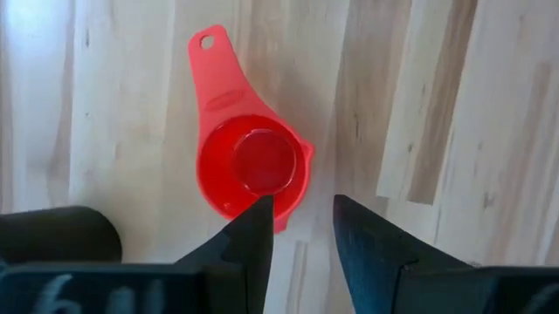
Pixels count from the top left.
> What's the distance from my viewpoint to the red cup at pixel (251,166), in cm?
About 22.9 cm
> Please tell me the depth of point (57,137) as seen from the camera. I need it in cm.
About 25.3 cm
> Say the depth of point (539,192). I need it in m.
About 0.210 m
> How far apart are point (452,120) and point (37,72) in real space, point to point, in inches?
About 13.7 in
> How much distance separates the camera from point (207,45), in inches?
About 7.7 in
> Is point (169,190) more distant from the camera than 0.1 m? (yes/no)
Yes
